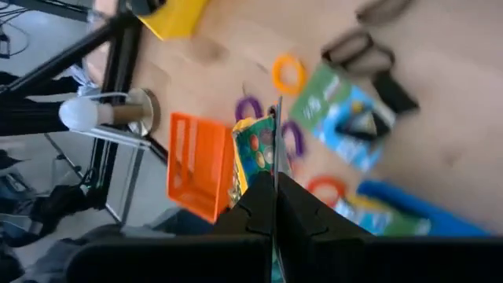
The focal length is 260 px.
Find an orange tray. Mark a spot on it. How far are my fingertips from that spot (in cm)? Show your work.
Where the fingertips would meet: pixel (275, 183), depth ≈ 10.9 cm
Orange tray: pixel (201, 149), depth ≈ 44.6 cm
Ahead = object depth − fingertip depth = 44.6 − 10.9 = 33.7 cm
Right of the fingertips ≈ -9.6 cm
Down from the fingertips ≈ -0.1 cm
Straight-line distance = √(ahead² + right² + down²) = √(33.7² + (-9.6)² + (-0.1)²) = 35.0 cm
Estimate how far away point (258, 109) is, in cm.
37.3
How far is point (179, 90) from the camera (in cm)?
46.3
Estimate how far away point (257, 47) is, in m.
0.365
